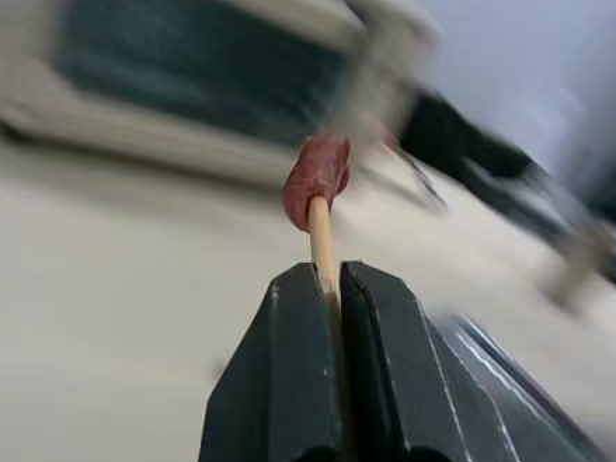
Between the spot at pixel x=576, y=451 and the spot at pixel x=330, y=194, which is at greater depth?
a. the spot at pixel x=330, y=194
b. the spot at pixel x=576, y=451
b
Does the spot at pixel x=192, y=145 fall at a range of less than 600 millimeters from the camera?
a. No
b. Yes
b
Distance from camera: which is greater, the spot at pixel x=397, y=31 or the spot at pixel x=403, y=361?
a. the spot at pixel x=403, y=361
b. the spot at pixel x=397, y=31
b
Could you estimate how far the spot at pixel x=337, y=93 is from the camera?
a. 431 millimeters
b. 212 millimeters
a
